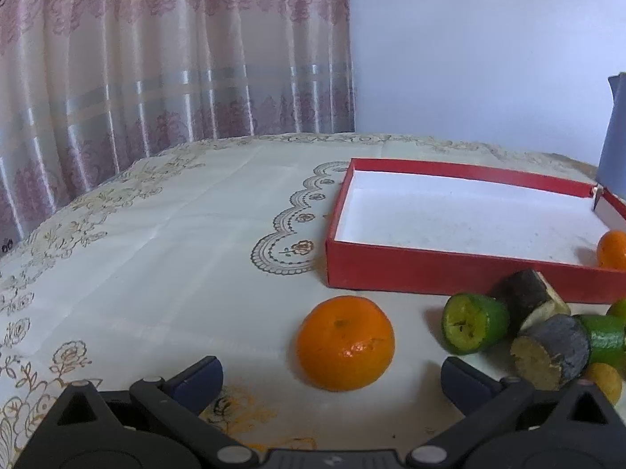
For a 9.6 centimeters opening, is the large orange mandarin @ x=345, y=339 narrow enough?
yes
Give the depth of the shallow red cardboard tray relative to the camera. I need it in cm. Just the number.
26.4
